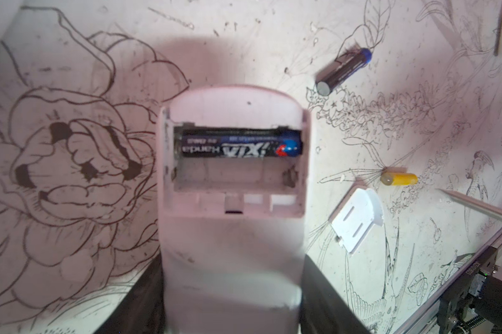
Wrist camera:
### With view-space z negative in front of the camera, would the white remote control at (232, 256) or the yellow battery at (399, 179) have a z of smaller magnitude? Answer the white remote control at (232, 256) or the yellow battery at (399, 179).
the white remote control

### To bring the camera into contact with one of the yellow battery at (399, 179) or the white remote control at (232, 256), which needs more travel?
the yellow battery

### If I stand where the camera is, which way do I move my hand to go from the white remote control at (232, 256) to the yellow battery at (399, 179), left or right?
right

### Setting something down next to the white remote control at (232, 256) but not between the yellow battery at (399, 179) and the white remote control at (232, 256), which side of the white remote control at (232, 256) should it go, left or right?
left

